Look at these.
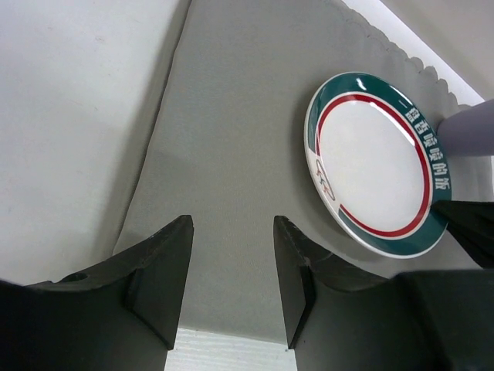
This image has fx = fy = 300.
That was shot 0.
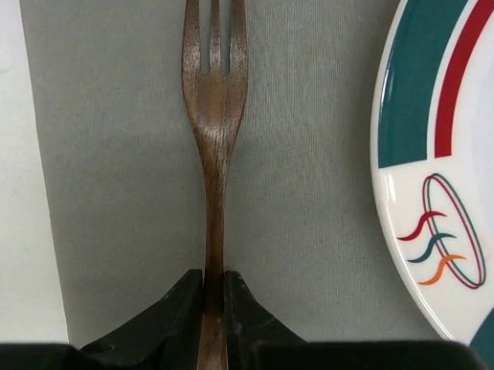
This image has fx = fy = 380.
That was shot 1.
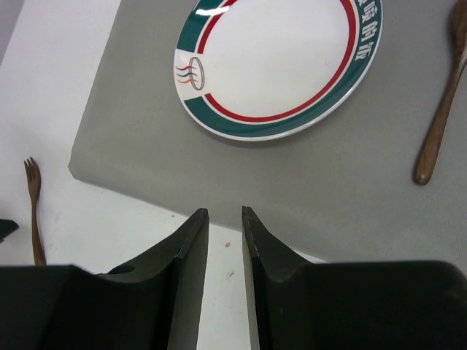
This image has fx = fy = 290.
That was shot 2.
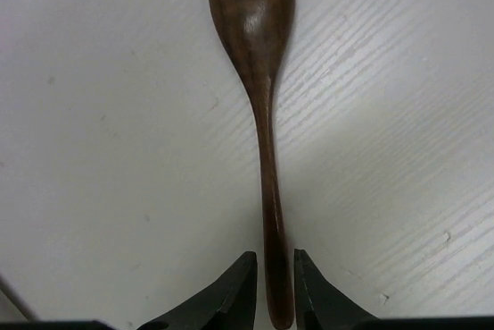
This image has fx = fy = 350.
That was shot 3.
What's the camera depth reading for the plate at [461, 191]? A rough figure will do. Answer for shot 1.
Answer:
About 5 inches.
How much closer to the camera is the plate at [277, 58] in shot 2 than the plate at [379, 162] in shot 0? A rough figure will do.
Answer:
2 inches.
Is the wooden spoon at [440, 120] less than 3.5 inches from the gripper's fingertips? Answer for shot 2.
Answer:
No.
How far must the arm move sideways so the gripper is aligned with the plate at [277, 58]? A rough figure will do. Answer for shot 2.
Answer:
Right 2 inches.
